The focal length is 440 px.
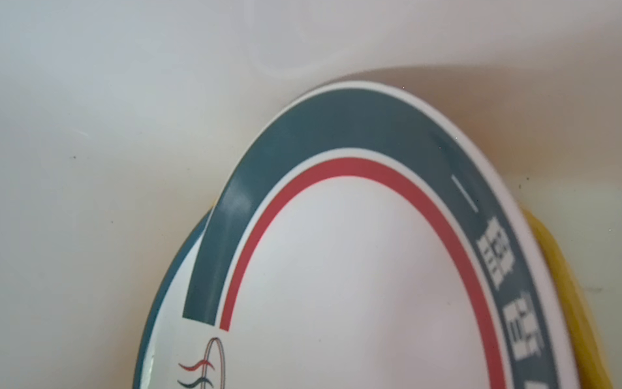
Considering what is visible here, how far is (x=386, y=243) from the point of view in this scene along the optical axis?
12.0 centimetres

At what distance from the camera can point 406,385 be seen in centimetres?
11.6

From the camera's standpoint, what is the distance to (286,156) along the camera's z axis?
0.150 meters

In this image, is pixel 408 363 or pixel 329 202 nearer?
pixel 408 363

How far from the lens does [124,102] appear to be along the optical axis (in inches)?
7.50

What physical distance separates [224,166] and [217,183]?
0.035 ft

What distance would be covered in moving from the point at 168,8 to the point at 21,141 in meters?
0.084

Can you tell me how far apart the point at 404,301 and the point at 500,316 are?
2.06 inches

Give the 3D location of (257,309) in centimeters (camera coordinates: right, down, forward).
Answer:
(-1.8, 4.0, 16.7)

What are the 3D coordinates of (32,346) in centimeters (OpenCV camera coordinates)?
(-10.5, 5.7, 19.6)

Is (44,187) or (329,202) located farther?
(44,187)

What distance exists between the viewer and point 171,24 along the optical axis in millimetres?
151

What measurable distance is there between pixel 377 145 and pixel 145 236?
0.486 feet

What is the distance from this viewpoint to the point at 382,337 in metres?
0.126

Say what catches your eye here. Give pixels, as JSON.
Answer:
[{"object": "yellow plate", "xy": [586, 371]}]

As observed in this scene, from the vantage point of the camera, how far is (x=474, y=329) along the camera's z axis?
0.296 ft

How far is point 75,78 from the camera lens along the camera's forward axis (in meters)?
0.180

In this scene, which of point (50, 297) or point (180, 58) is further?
point (50, 297)
